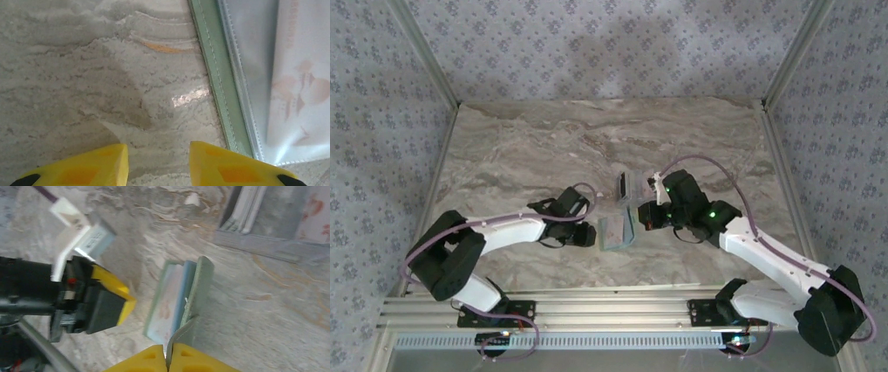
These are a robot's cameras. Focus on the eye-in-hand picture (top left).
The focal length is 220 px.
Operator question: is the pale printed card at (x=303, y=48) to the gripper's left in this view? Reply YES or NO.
NO
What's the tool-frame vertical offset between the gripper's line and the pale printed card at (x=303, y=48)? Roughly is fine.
Up 41 mm
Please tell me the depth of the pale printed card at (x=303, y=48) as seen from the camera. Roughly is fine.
90 mm
